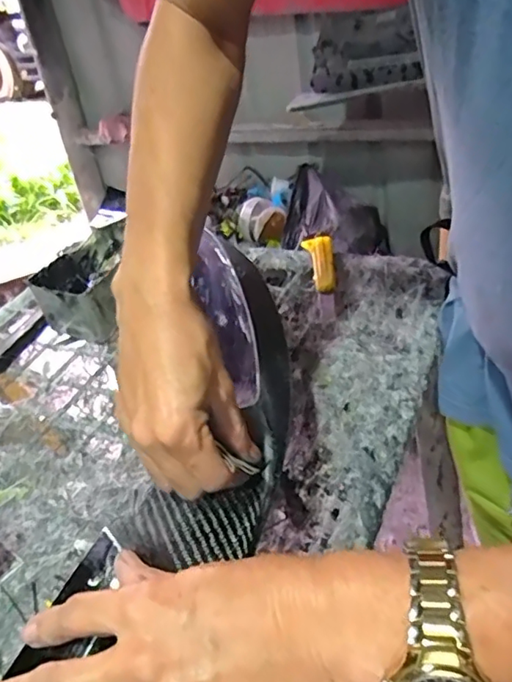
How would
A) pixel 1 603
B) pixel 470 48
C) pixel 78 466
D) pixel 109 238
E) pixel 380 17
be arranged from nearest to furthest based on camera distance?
pixel 470 48 → pixel 1 603 → pixel 78 466 → pixel 109 238 → pixel 380 17

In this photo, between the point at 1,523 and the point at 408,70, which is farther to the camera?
the point at 408,70

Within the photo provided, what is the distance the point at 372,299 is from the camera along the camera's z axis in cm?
63.3

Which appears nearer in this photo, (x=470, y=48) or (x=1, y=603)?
(x=470, y=48)

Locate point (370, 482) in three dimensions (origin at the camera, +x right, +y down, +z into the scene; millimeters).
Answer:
(93, 115, 443)

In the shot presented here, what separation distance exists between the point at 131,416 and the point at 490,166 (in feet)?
0.802

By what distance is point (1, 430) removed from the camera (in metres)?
0.598

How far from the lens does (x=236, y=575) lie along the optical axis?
23.8 cm

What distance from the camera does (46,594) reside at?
0.421 meters

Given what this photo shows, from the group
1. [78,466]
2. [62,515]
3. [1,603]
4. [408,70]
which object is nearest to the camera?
[1,603]

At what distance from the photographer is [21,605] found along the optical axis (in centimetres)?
41.4

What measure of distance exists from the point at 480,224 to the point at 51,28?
232.0 cm

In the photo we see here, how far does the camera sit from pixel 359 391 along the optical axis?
1.726ft

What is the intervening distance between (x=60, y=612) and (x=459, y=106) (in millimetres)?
329

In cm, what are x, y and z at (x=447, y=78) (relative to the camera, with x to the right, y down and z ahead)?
(10.3, -14.1, 29.4)

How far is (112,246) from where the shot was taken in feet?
2.628

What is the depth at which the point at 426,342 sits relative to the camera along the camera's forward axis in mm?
564

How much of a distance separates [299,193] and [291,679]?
70.37 inches

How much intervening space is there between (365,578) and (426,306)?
0.439m

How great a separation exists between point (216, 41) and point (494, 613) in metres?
0.366

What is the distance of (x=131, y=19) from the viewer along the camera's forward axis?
1948 mm

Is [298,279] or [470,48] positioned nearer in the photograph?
[470,48]

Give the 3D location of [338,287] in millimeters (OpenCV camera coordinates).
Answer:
(102, -65, 670)
